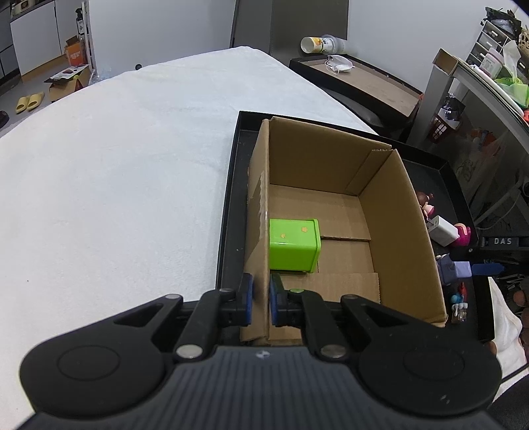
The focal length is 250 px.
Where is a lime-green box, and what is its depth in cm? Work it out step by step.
Position in the image: (294, 239)
Edge pixels: (294, 270), (295, 219)
Apparent size = sqrt((295 - 294)^2 + (270 - 219)^2) = 51 px
Physical size: about 4.8 cm
Distance = focal length * physical size / apparent size = 250 * 4.8 / 51 = 23.5 cm
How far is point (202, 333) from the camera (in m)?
0.067
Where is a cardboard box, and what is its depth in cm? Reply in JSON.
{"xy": [342, 179], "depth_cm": 28.6}
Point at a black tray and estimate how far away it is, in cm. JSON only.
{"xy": [430, 173], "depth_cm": 39.2}
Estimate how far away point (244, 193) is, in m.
0.295
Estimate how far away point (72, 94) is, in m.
0.379
